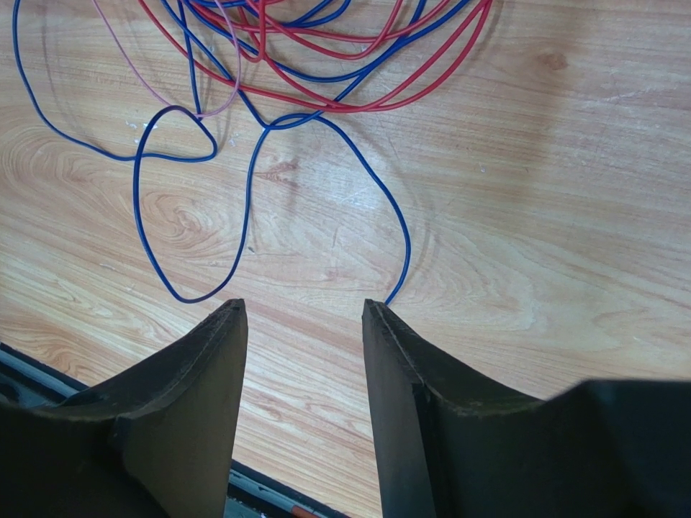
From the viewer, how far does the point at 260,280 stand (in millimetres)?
235

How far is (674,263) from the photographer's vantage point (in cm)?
16.5

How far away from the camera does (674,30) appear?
0.463 feet

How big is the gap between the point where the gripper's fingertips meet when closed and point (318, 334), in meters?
0.09

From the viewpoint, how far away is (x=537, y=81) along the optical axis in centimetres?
15.8

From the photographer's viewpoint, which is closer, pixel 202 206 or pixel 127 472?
pixel 127 472

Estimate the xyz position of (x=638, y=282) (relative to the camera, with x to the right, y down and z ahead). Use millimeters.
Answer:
(102, 8, 171)

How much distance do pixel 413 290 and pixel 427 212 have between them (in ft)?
0.12

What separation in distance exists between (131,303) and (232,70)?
16.4cm

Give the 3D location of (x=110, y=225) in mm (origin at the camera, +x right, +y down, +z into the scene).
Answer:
(-138, -20, 261)

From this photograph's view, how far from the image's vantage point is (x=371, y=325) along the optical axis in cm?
12.5

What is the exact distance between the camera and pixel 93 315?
0.30m

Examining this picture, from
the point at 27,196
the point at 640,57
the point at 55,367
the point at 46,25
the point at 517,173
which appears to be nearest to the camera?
the point at 640,57

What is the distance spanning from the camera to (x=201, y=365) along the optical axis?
0.295 feet

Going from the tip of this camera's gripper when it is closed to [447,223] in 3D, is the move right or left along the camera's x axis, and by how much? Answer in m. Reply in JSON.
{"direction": "right", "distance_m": 0.054}

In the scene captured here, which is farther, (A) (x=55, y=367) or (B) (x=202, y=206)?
(A) (x=55, y=367)

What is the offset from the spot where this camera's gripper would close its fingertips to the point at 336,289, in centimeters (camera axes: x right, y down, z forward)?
(0.9, -0.2, 7.1)

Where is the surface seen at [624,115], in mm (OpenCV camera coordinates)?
(87, -45, 153)

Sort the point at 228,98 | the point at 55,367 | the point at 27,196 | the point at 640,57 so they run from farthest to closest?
the point at 55,367 → the point at 27,196 → the point at 228,98 → the point at 640,57

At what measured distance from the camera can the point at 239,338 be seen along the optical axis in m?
0.13

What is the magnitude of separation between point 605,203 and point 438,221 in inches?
2.23

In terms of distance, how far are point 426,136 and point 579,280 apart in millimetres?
78

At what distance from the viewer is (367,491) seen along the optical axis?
0.27 meters

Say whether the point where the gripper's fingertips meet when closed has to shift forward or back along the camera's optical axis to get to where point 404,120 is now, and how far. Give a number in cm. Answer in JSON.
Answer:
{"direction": "forward", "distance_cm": 2.9}

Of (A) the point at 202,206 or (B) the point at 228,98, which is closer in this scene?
(B) the point at 228,98

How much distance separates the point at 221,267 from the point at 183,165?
0.06m

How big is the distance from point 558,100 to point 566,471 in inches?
5.80
